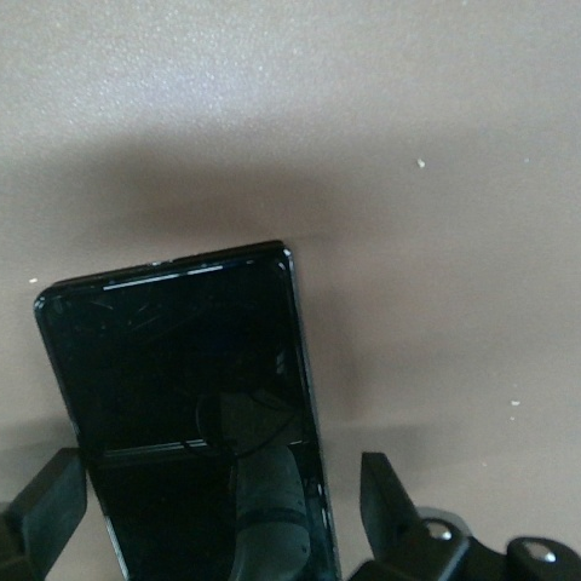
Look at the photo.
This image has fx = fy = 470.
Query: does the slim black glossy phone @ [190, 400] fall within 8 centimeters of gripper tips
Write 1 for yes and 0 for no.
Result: 1
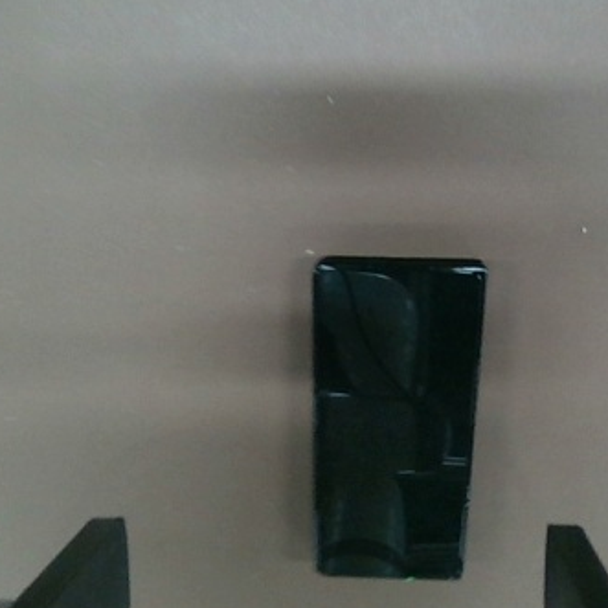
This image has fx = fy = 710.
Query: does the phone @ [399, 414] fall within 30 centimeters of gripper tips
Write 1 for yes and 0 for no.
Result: 1
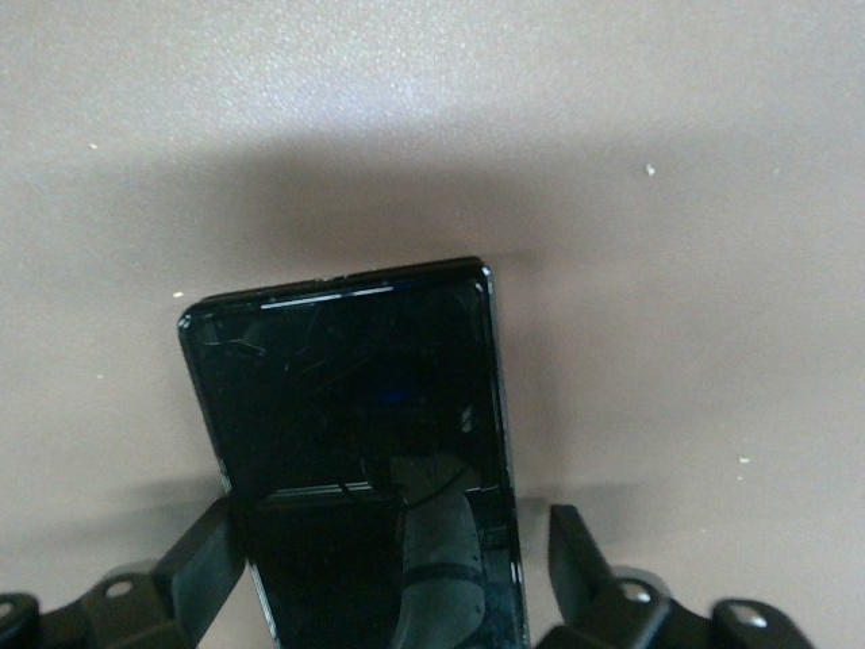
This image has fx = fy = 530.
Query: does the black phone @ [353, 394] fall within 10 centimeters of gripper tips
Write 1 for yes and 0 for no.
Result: 1
